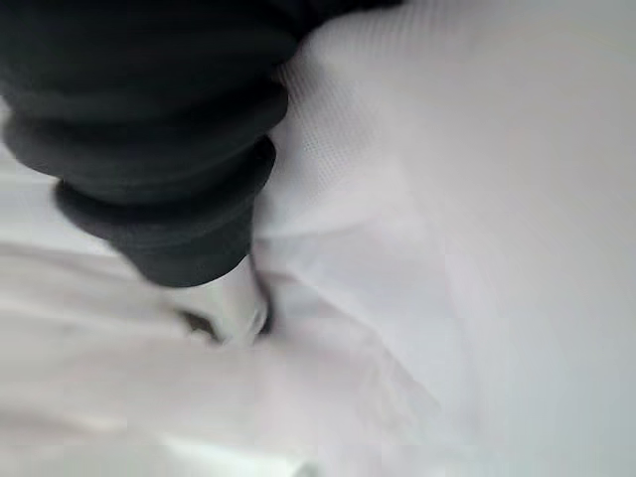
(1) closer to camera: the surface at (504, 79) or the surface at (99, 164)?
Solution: the surface at (99, 164)
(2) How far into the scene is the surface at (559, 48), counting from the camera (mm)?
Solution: 94 mm
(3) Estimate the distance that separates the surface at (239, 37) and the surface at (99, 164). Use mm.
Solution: 41 mm
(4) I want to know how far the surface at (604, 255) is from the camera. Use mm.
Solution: 121 mm
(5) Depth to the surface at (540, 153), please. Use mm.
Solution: 113 mm
